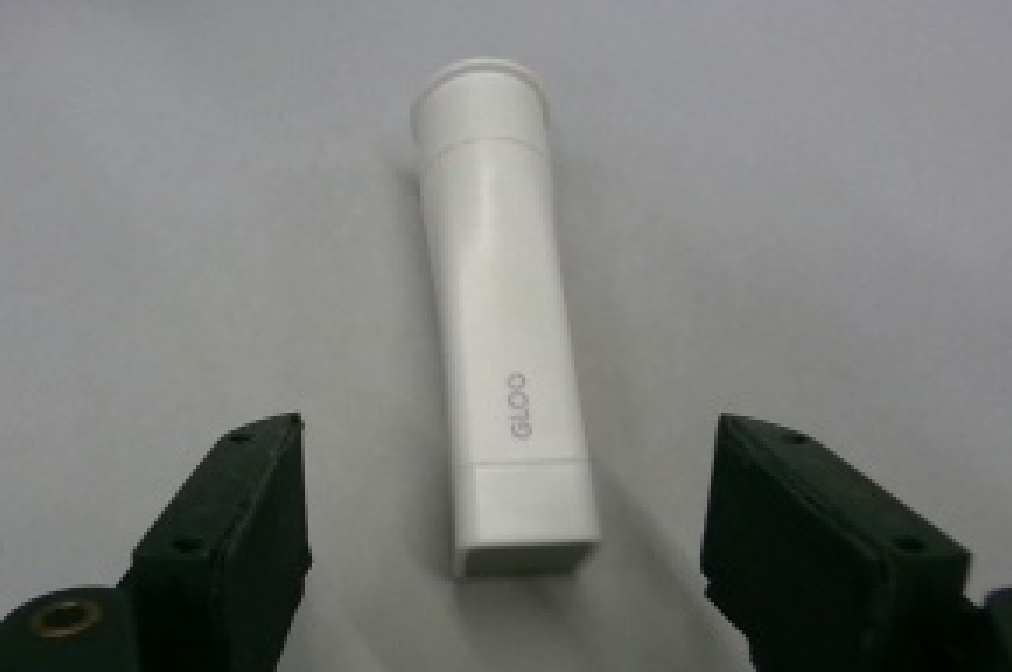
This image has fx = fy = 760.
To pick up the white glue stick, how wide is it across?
1.9 cm.
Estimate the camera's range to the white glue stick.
11.7 cm.
